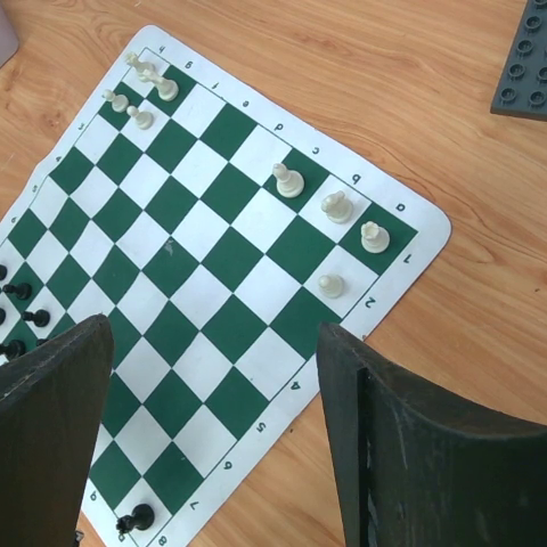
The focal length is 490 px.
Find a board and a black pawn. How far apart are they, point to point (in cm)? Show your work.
Board: pixel (150, 234), depth ≈ 40.0 cm
Black pawn: pixel (138, 521), depth ≈ 34.9 cm
Offset in the image plane ≈ 21.0 cm
Depth offset = 40.0 - 34.9 = 5.1 cm
Distance = √(offset in the image plane² + depth offset²) = √(21.0² + 5.1²) = 21.6 cm
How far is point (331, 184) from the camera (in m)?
0.345
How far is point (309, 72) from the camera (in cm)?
37.0
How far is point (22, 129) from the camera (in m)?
0.492
